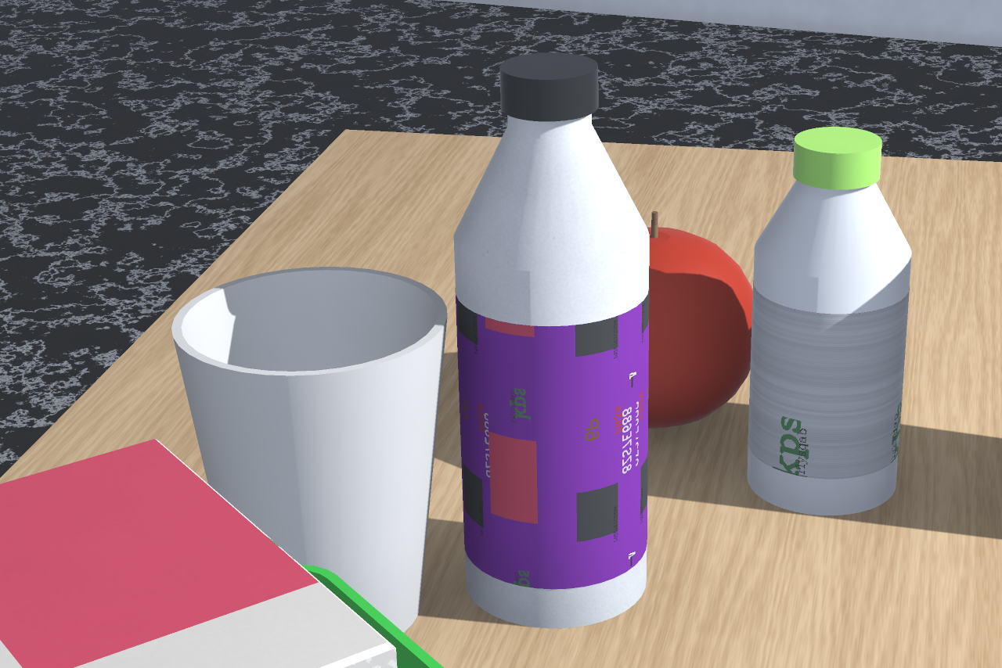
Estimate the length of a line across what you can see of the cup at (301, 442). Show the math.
True size ≈ 7.5 cm
Edges: (196, 432), (434, 455)
Apparent size = √((434 − 196)² + (455 − 432)²) = 239 px
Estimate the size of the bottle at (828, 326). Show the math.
True size ≈ 13.9 cm
Edges: (817, 514), (840, 126)
Apparent size = √((840 − 817)² + (514 − 126)²) = 389 px
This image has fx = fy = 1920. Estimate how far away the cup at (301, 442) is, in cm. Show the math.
Depth = focal length × true size ÷ apparent size = 1920 × 7.5 ÷ 239 = 60.3 cm
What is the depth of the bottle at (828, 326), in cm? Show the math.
Depth = focal length × true size ÷ apparent size = 1920 × 13.9 ÷ 389 = 68.6 cm
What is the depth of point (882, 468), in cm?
69.4
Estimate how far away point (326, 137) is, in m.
3.46
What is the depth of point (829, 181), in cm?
65.6
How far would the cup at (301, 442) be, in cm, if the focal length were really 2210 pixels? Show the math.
Depth = focal length × true size ÷ apparent size = 2210 × 7.5 ÷ 239 = 69.4 cm
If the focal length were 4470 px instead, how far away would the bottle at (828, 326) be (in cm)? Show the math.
Depth = focal length × true size ÷ apparent size = 4470 × 13.9 ÷ 389 = 159.7 cm
